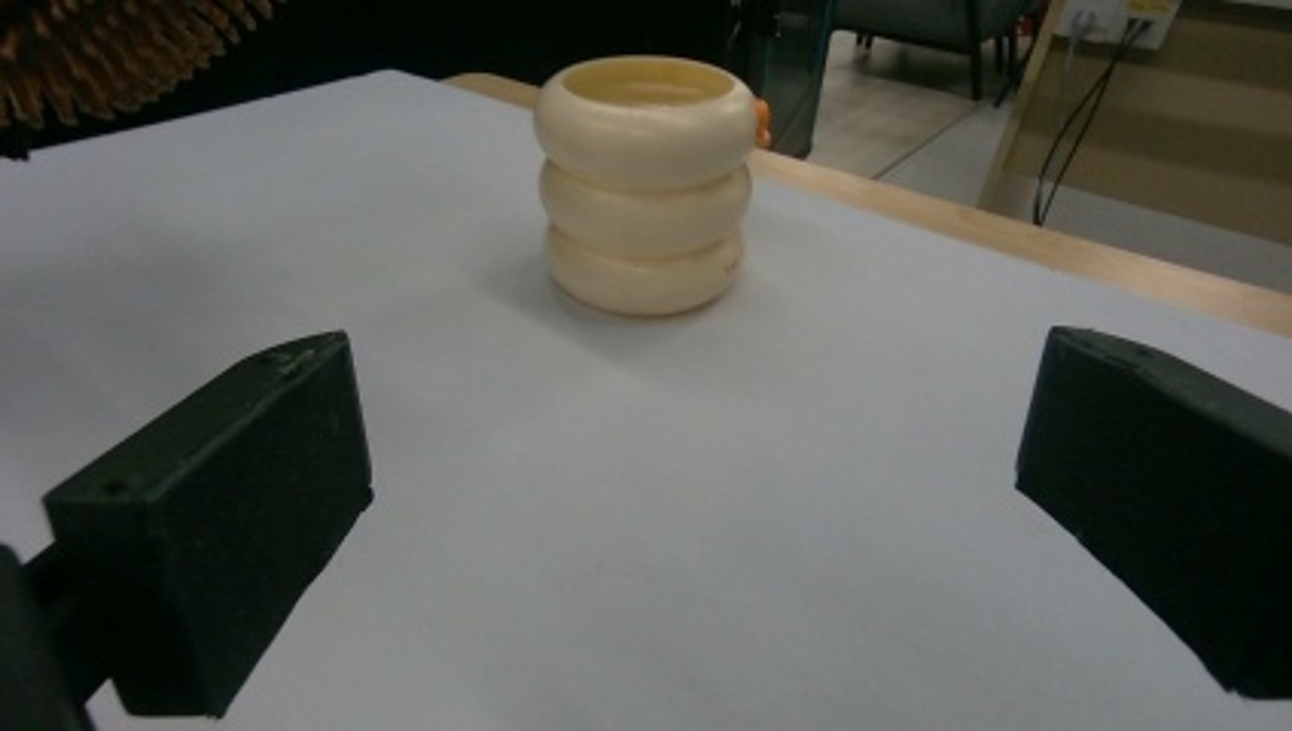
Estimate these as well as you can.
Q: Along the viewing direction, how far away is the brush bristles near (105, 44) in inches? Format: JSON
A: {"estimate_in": 8.2}
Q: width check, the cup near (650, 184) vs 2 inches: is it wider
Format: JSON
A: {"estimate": true}
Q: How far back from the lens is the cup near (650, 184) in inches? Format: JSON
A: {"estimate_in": 11.1}
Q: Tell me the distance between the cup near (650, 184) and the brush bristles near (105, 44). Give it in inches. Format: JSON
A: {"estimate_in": 7.5}
